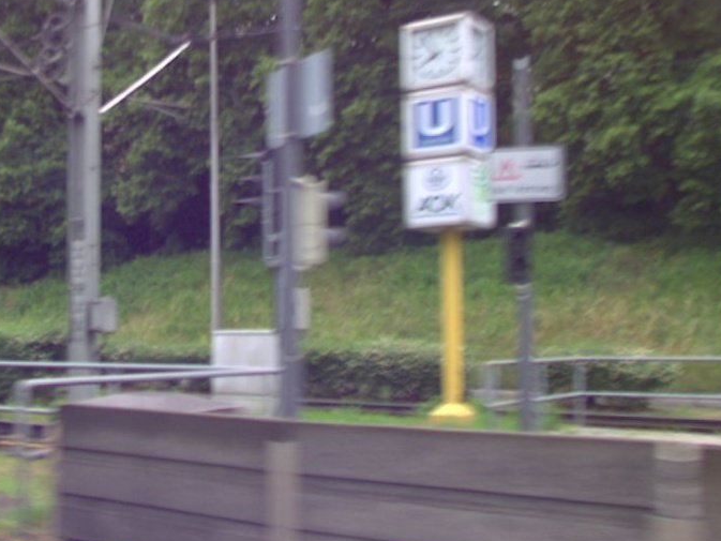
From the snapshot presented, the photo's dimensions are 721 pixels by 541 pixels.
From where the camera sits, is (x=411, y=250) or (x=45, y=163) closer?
(x=411, y=250)

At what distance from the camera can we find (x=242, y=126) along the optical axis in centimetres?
3523

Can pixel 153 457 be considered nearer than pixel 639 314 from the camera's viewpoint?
Yes

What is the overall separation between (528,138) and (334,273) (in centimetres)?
2055

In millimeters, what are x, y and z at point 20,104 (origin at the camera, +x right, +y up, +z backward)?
(-12514, 6035, -38266)

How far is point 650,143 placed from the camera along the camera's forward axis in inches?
1282

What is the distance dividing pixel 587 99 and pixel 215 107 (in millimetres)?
11962

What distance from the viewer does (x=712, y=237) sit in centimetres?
3002

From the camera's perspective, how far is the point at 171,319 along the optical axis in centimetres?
3188

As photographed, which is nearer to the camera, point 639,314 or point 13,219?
point 639,314

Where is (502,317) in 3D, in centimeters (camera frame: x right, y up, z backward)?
(348, -118, -2856)

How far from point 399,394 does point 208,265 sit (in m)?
17.3

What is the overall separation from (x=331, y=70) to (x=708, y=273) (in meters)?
22.6

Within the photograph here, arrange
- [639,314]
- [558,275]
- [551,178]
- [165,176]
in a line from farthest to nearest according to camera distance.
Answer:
1. [165,176]
2. [558,275]
3. [639,314]
4. [551,178]

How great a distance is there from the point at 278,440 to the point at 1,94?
36.1 meters

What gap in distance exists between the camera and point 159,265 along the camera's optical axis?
36202 millimetres

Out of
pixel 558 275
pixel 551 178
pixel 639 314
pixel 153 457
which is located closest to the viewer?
pixel 153 457

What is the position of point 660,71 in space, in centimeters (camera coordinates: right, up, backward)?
(732, 486, -2937)

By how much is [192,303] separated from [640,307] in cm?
1273

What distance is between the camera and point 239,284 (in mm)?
33223

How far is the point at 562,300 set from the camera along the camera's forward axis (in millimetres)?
28545

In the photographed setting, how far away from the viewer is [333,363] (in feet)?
63.2

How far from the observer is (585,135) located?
31728 millimetres
